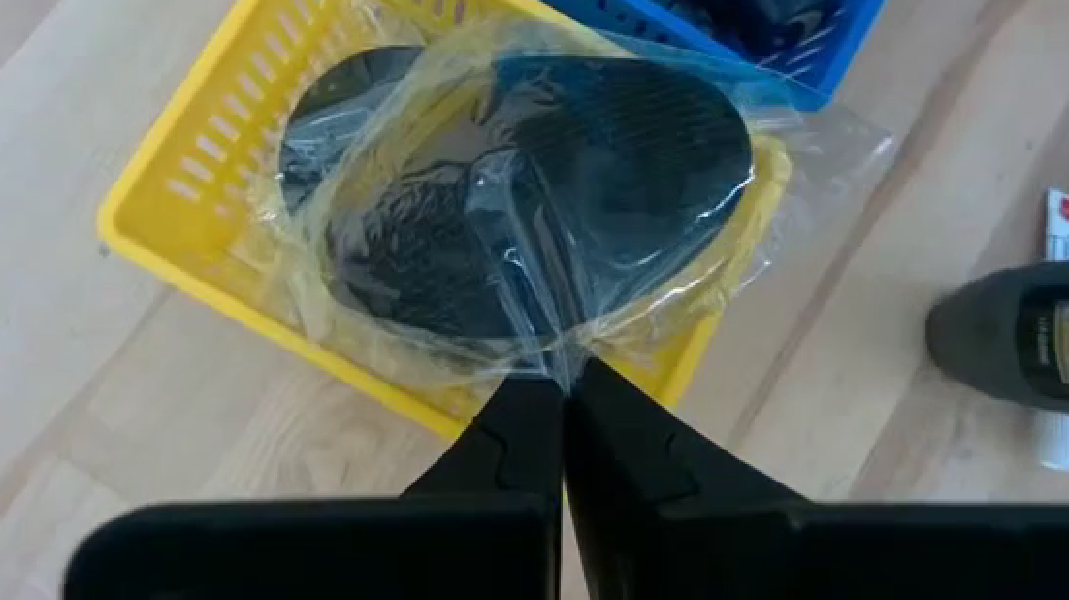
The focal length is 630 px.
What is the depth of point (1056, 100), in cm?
24.4
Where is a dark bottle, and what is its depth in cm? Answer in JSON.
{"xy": [1019, 331], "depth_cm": 18.6}
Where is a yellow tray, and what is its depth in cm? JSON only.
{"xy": [173, 214], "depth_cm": 17.2}
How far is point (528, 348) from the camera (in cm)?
10.5
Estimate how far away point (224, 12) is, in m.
0.221
